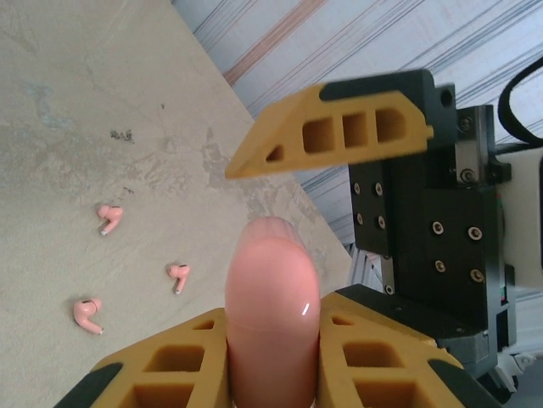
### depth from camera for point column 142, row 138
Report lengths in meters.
The depth is 0.416 m.

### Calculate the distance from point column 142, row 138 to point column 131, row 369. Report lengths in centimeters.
My estimate is 39.6 cm.

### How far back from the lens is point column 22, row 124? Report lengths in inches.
It's roughly 12.1 in from the lens.

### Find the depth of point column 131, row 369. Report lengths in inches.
Around 2.4 in.

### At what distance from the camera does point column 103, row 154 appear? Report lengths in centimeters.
It's about 36.2 cm away.

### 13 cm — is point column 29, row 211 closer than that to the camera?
no

